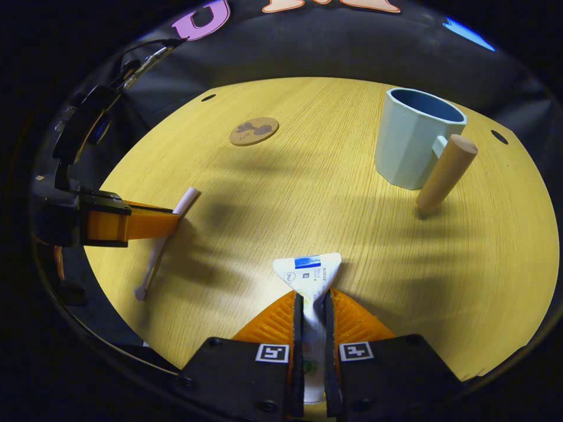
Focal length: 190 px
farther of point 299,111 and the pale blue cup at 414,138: Point 299,111
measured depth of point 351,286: 0.141 meters
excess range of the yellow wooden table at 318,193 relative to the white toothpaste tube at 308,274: 0.069 meters
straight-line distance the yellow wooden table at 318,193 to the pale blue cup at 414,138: 0.119 meters
